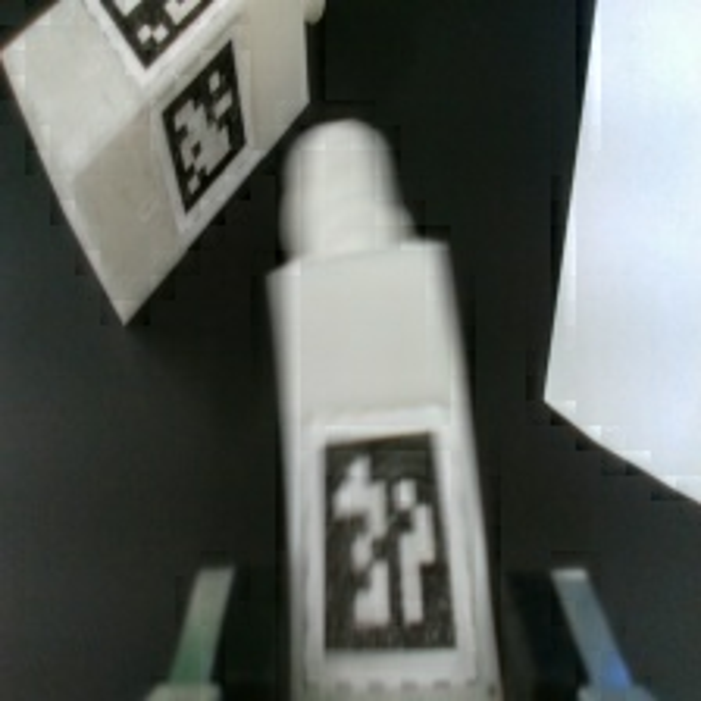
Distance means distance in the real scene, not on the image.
### How far from point (198, 305) is point (45, 139)?
Approx. 38 mm.

### I'd like the distance from the camera to point (42, 508).
Approx. 110 mm.

### Estimate the true distance between point (42, 508) and point (577, 79).
Approx. 159 mm.

### Out of point (35, 301) and point (45, 139), which one is the farther away?
Point (35, 301).

### Of the two, point (258, 392) and point (577, 79), which is closest to the camera?
Point (258, 392).

### What distance separates point (258, 392) from point (658, 301)?
Approx. 102 mm.

### depth of point (198, 305)
Approx. 126 mm.

### From where this photo was taken, how far away is point (658, 301)?
Approx. 127 mm.

